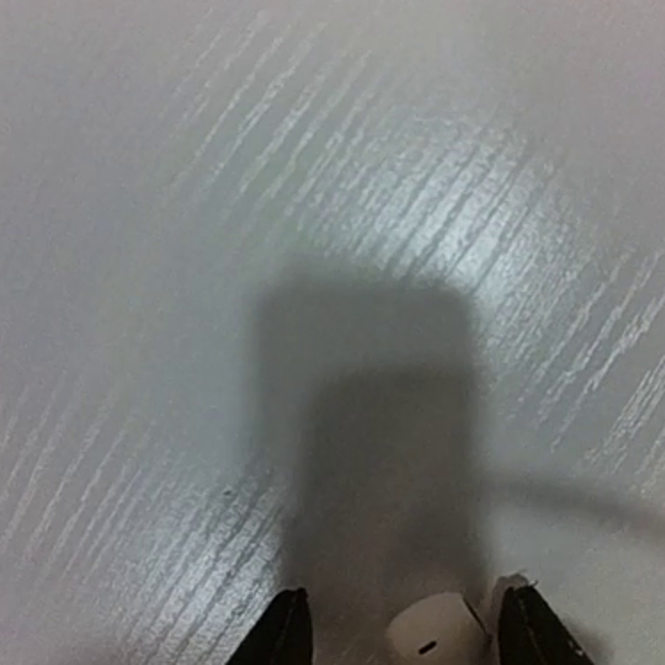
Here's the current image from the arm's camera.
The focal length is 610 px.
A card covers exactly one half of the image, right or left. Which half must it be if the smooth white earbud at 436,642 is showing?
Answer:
left
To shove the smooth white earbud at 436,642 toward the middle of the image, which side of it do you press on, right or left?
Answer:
right
